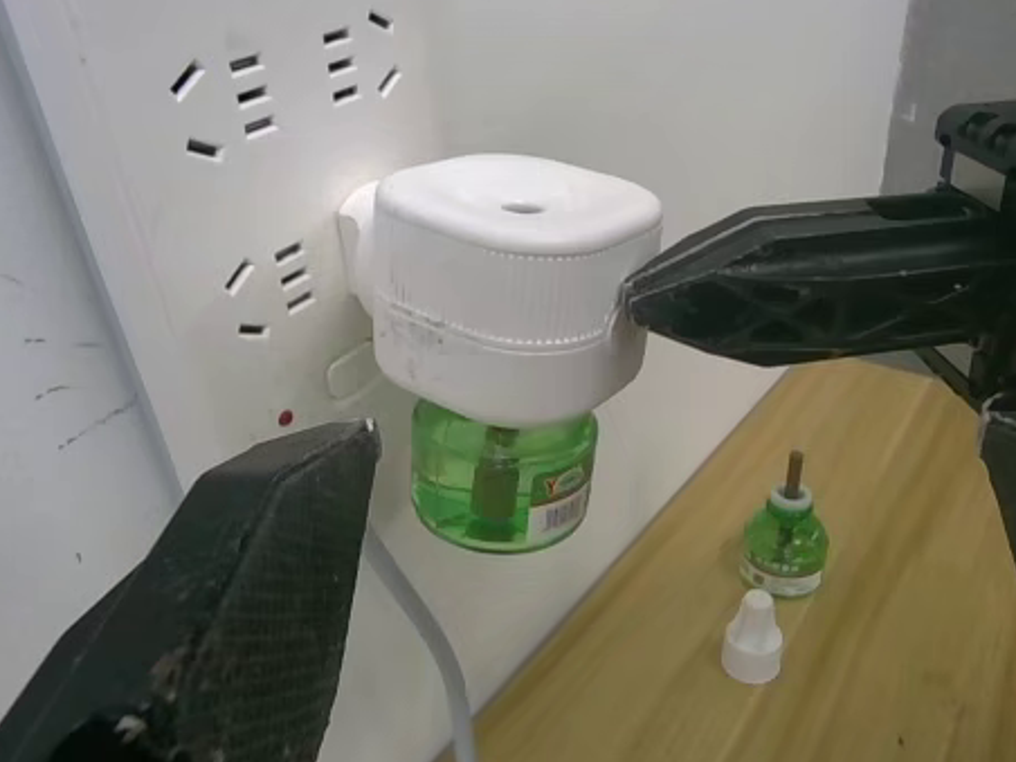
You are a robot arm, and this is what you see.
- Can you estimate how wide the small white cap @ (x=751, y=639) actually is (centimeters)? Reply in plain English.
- In reality, the small white cap @ (x=751, y=639) is 2.6 cm wide.
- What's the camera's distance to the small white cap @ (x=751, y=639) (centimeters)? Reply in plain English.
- The distance between the lens and the small white cap @ (x=751, y=639) is 39.8 cm.
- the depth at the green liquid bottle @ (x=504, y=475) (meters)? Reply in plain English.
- Along the camera's viewing axis, the green liquid bottle @ (x=504, y=475) is 0.190 m out.
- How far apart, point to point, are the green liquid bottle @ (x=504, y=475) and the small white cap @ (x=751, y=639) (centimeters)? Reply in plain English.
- The real-world distance between the green liquid bottle @ (x=504, y=475) and the small white cap @ (x=751, y=639) is approximately 24.4 cm.
